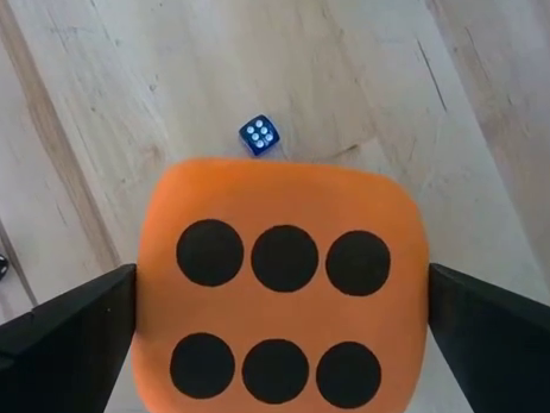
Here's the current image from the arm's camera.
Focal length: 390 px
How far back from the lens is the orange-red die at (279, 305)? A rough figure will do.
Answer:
0.10 meters
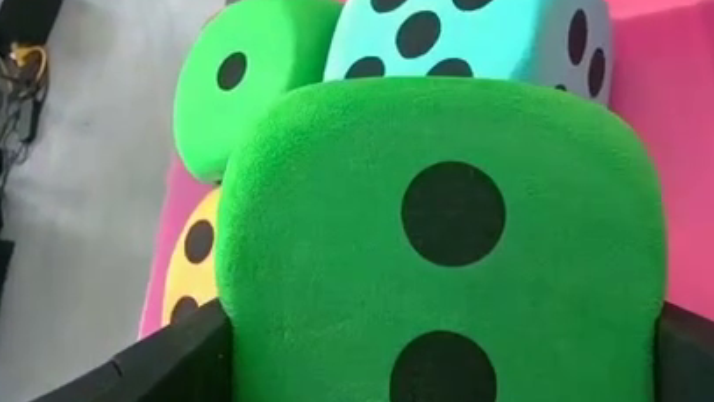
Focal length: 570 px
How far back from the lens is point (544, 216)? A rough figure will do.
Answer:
0.09 meters
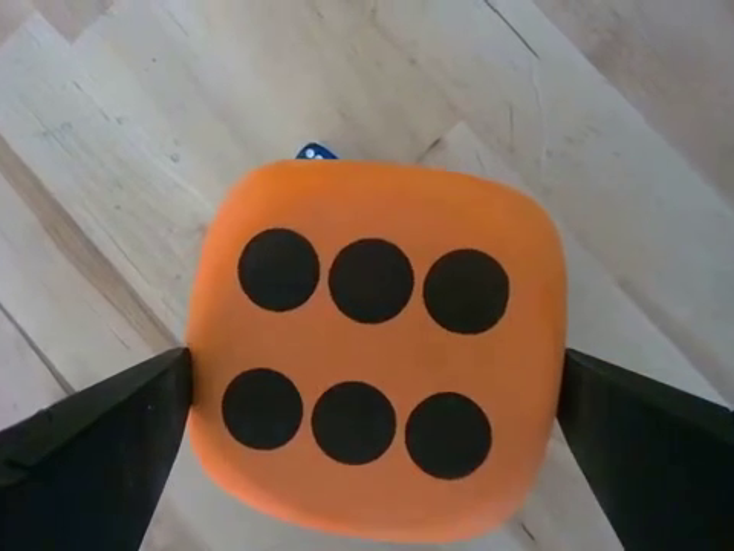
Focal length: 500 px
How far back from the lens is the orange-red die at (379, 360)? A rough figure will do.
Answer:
0.10 meters
